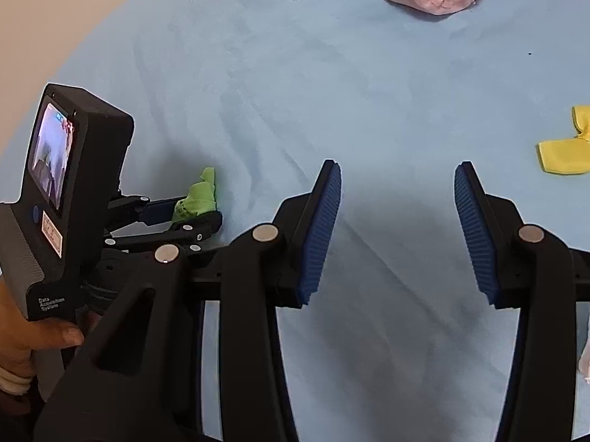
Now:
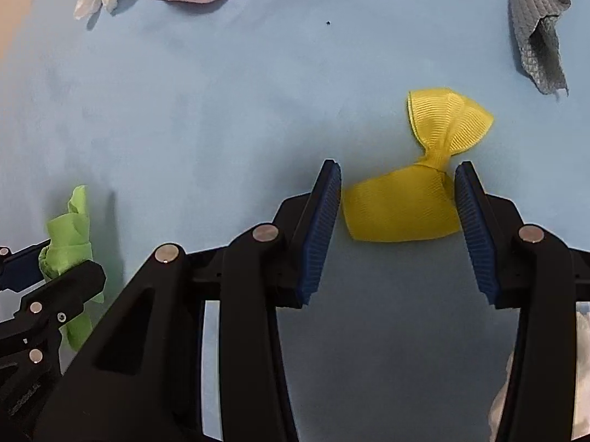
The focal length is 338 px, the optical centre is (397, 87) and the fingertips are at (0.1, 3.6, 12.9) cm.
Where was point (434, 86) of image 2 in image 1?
[585, 104]
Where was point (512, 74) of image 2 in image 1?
out of view
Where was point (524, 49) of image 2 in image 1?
out of view
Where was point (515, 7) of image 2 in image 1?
out of view
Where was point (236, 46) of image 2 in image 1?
[464, 51]
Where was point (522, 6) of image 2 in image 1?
out of view
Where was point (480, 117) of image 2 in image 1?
out of view
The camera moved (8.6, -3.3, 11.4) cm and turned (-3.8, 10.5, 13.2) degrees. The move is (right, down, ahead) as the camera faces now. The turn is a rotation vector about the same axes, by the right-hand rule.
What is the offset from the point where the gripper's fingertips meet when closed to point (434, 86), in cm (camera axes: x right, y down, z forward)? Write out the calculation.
Same point in image 1: (585, 104)
Lens distortion: too large to triangulate
Depth ≈ 14.9 cm
Right of the camera = (x − centre x) × depth ÷ focal length = (434 − 397) × 14.9 ÷ 338 = 1.6 cm
Down from the camera = (y − centre y) × depth ÷ focal length = (86 − 87) × 14.9 ÷ 338 = 0.0 cm
From the fingertips = (right, down, depth) − fingertips = (1.6, 0.0, 14.9) − (0.1, 3.6, 12.9) = (1.5, -3.6, 2.0) cm
Between the fingers? no
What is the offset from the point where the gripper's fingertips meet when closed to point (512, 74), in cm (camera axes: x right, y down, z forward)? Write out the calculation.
Same point in image 1: out of view, so can't triangulate
Depth ≈ 14.7 cm
Right of the camera ≈ 5.2 cm
Down from the camera ≈ -0.6 cm
From the fingertips = (right, down, depth) − fingertips = (5.2, -0.6, 14.7) − (0.1, 3.6, 12.9) = (5.1, -4.2, 1.8) cm
Between the fingers? no
